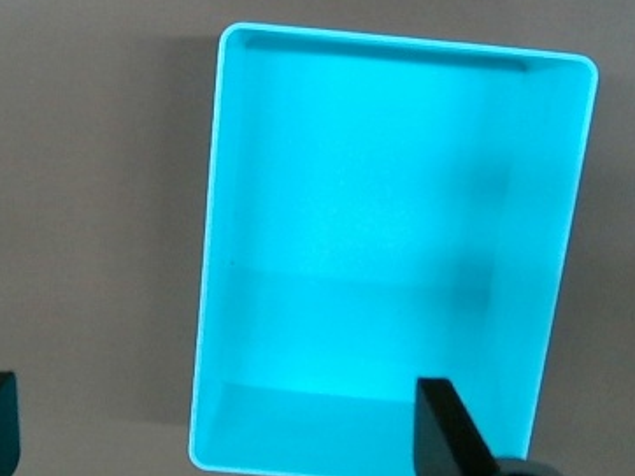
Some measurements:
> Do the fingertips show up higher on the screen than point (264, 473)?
yes
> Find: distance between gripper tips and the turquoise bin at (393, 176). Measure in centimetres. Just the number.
39
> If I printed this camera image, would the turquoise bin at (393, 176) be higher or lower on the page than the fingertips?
higher
